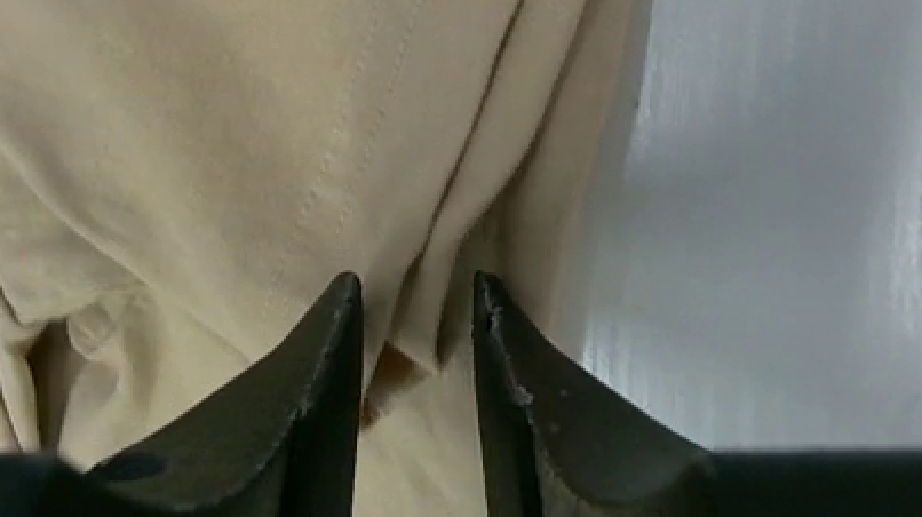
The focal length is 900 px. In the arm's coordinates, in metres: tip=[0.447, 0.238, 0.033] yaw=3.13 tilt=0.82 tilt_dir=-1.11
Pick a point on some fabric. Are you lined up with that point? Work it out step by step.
Fabric: at (412, 298)
Spot straight below the gripper: (423, 291)
Gap right in the picture ≈ -0.001 m
Gap up in the picture ≈ -0.002 m
Picture right, in the arm's axes = (cos(yaw), sin(yaw)) = (cos(3.13), sin(3.13)) = (-1.000, 0.012)
Picture up, in the arm's axes = (-sin(yaw), cos(yaw)) = (-0.012, -1.000)
Move = gap right · picture right + gap up · picture up = -0.001 · (-1.000, 0.012) + (-0.002) · (-0.012, -1.000) = (0.001, 0.002) m
Target = tip + move = (0.447, 0.238) + (0.001, 0.002) = (0.448, 0.240) m
Length of the move = √(0.001² + 0.002²) = 0.002 m
Lined up (within 0.02 m)? 0.002 < 0.02, so yes
